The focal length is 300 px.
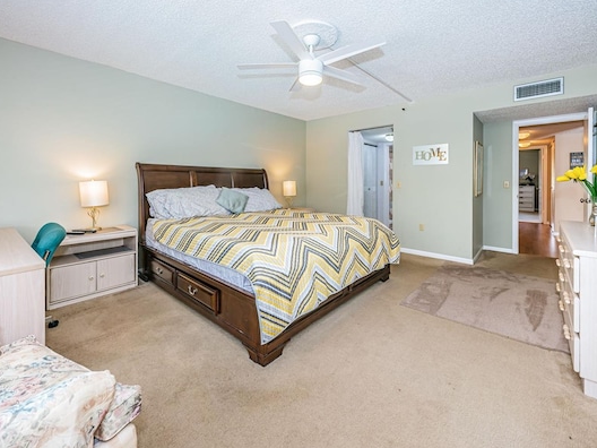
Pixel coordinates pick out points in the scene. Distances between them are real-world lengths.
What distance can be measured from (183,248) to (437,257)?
376 centimetres

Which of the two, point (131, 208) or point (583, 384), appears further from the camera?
point (131, 208)

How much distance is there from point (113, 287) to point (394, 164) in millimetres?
4343

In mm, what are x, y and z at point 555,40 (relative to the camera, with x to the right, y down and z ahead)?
(2369, -1688, 2769)

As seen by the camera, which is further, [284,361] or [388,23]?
[388,23]

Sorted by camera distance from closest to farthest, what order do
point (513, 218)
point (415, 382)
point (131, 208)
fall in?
point (415, 382)
point (131, 208)
point (513, 218)

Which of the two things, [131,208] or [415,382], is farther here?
[131,208]

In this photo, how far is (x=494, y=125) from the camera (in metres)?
5.08

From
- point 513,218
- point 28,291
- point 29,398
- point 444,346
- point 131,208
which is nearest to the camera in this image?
point 29,398

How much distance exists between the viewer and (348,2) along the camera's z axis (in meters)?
2.19

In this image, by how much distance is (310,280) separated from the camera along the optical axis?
2.19 meters

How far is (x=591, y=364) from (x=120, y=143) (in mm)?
4514

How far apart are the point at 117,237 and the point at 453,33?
3755 mm

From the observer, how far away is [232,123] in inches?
185

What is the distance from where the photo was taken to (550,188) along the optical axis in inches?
296

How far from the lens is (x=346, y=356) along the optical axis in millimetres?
2090

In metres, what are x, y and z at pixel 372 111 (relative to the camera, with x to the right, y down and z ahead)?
(1.26, -1.91, 5.14)

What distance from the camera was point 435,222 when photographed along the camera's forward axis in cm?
466

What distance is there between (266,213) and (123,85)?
2219 mm

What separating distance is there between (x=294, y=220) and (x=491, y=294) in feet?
7.27

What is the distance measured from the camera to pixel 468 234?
435 centimetres

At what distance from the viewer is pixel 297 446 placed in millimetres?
1389

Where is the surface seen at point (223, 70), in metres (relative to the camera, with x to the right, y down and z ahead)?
(-0.85, -1.74, 3.48)
